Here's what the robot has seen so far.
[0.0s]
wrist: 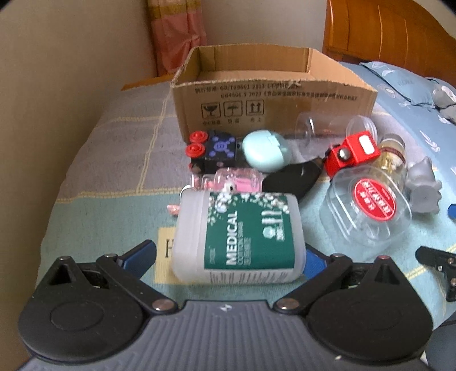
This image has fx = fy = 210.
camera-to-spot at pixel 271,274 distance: 119 millimeters
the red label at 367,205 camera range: 136 millimeters
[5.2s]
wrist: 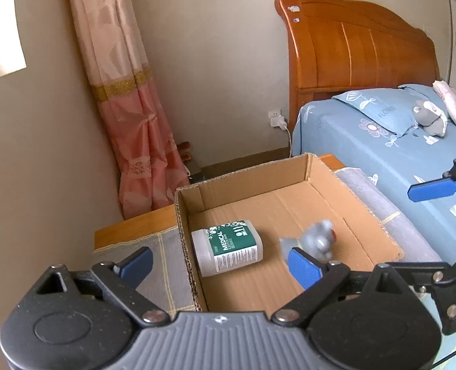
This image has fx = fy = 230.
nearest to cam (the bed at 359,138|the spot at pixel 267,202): The spot at pixel 267,202
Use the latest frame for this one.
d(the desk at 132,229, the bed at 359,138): 838 millimeters
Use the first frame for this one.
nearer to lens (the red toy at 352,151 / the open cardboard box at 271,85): The red toy
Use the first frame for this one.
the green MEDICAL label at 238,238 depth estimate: 125 millimeters
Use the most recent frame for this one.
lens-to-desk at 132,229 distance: 383 millimeters
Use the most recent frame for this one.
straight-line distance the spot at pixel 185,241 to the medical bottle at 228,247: 55 millimeters
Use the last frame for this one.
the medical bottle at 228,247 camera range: 266 millimeters
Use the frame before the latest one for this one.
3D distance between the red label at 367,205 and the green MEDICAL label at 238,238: 104 millimeters
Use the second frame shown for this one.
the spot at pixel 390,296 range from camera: 57 millimeters
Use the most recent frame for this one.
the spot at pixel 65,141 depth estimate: 440 millimeters
